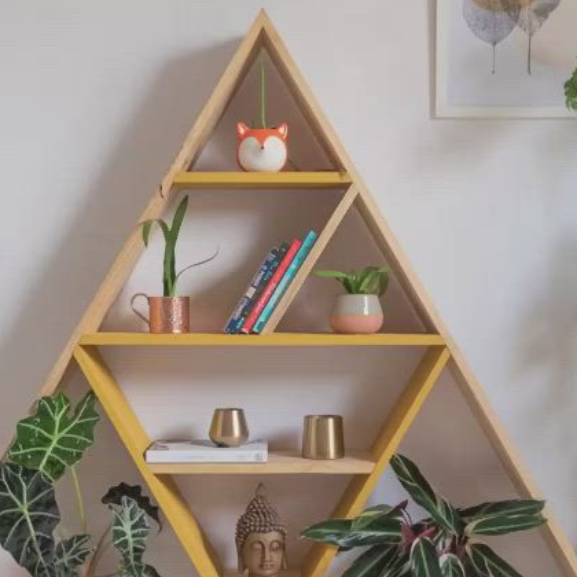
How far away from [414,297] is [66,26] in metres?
1.08

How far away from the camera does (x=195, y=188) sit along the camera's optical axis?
84.4 inches

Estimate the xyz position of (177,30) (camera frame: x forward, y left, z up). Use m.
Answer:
(2.21, 0.27, 0.63)

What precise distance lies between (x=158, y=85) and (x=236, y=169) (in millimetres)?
284

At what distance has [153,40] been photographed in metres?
2.21

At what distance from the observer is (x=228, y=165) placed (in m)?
2.21

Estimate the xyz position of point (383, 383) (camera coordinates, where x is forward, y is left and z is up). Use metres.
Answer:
(2.21, -0.24, -0.24)

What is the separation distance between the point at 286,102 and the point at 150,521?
3.45 feet

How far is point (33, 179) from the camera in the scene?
219 centimetres

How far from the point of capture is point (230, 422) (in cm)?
202

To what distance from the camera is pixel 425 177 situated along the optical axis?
2.23 m

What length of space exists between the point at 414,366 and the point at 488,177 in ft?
1.64

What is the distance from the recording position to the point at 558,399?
2.22 meters

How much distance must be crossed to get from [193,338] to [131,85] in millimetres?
685

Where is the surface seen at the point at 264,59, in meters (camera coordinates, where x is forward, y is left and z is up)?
(2.17, 0.06, 0.55)

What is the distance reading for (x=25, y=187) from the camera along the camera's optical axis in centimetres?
219

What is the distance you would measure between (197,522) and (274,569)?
0.27 m

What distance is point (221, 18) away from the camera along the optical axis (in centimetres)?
222
